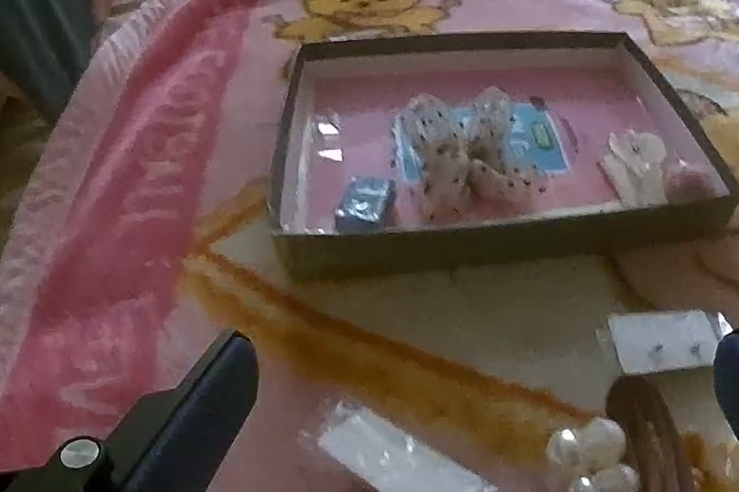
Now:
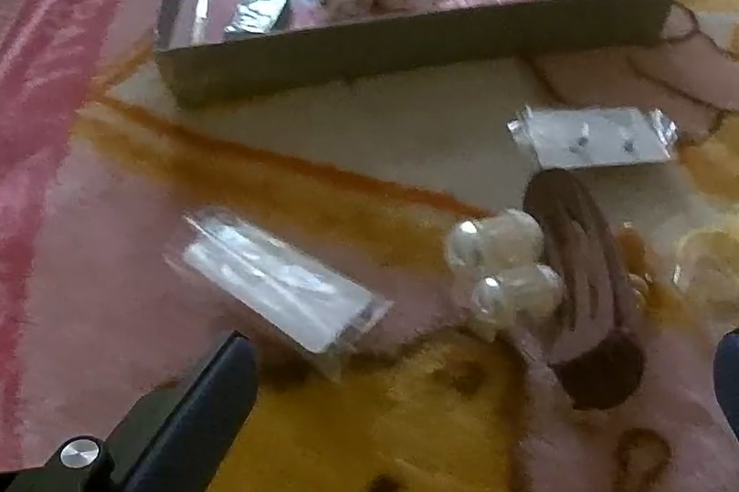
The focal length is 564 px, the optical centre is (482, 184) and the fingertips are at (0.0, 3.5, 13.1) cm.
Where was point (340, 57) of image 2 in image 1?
[444, 252]
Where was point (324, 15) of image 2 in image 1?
[427, 203]
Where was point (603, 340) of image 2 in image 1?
out of view
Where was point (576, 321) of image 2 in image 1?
out of view
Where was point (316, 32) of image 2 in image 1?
[424, 234]
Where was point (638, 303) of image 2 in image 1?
[695, 491]
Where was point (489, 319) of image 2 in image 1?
out of view
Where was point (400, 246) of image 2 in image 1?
[501, 437]
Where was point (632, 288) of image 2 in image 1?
[692, 480]
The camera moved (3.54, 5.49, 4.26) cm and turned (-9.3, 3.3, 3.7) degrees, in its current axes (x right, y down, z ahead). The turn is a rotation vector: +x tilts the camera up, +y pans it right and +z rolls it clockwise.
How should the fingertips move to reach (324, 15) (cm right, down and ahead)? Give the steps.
In image 1: (427, 203)
Lens distortion: too large to triangulate
Depth ~ 30.4 cm
Right of the camera ~ -9.0 cm
Down from the camera ~ -9.7 cm
Offset = (right, down, depth) - fingertips = (-9.0, -9.7, 30.4) - (0.0, 3.5, 13.1) = (-9.0, -13.2, 17.3) cm
Between the fingers? no
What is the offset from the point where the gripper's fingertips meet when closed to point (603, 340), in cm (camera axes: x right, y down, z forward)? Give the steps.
In image 1: out of view, so can't triangulate
Depth ~ 16.5 cm
Right of the camera ~ 3.7 cm
Down from the camera ~ 4.8 cm
Offset = (right, down, depth) - fingertips = (3.7, 4.8, 16.5) - (0.0, 3.5, 13.1) = (3.7, 1.3, 3.4) cm
Between the fingers? no
